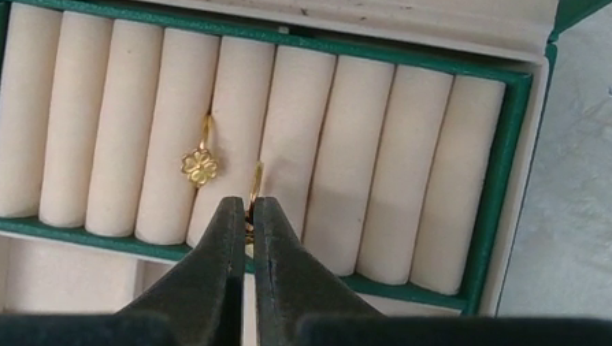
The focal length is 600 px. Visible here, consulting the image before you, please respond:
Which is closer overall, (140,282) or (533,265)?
(140,282)

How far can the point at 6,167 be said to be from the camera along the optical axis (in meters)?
0.166

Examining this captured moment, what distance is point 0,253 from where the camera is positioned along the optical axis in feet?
0.576

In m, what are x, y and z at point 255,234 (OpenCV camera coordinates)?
(-0.010, 0.012, 0.118)

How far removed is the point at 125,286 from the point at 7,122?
60mm

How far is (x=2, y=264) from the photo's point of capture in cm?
17.8

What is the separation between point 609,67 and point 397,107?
0.101 m

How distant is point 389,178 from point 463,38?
1.67 inches

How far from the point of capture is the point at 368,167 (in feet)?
0.555

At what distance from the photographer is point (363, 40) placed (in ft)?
0.533

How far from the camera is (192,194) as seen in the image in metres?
0.171

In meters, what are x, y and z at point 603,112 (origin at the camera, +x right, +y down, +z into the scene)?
(0.107, -0.022, 0.223)

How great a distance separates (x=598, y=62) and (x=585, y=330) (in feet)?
0.690

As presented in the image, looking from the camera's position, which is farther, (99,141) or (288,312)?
(99,141)

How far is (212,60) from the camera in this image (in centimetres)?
16.3

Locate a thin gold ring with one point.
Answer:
(258, 178)

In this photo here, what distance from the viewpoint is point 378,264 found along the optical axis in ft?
0.572

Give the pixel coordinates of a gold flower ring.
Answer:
(200, 162)
